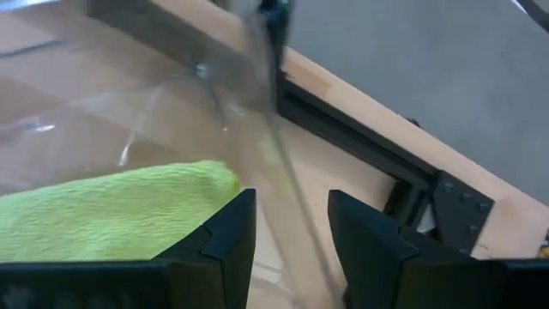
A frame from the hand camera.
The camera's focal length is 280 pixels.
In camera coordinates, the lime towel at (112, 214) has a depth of 14.2 cm.
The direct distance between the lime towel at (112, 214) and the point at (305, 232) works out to 12.9 cm.
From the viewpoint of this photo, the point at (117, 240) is 14.2 cm away.
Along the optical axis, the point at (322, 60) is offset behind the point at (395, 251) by 98.7 cm.
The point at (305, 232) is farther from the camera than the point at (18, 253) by 8.0 cm.
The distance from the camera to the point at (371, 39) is 110.9 cm.
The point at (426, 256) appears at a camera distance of 6.1 cm.
